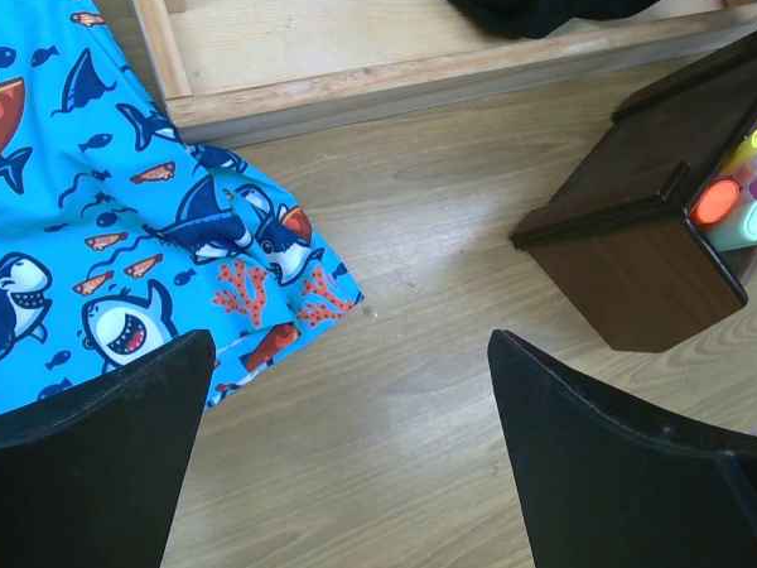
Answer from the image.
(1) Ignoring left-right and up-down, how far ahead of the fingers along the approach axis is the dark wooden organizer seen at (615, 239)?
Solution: roughly 14.0 cm
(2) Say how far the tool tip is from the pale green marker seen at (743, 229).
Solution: roughly 23.1 cm
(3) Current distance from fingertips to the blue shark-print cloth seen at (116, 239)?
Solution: roughly 21.8 cm
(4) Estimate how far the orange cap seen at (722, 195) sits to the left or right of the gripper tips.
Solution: right: 19.8 cm
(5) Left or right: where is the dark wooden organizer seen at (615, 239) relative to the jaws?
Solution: right
